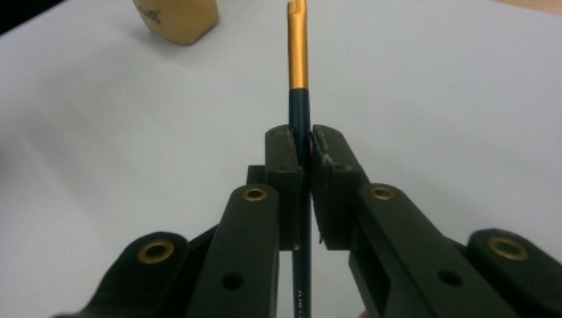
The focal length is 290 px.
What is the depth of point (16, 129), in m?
0.27
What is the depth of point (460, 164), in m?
0.18
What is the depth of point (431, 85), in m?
0.22
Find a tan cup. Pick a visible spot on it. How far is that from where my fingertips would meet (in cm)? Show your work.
Where the fingertips would meet: at (303, 175), depth ≈ 11.2 cm
Tan cup: at (180, 20), depth ≈ 27.3 cm
Forward = object depth − fingertip depth = 27.3 − 11.2 = 16.1 cm
Right of the fingertips ≈ -10.4 cm
Down from the fingertips ≈ -13.8 cm
Straight-line distance = √(forward² + right² + down²) = √(16.1² + (-10.4)² + (-13.8)²) = 23.6 cm
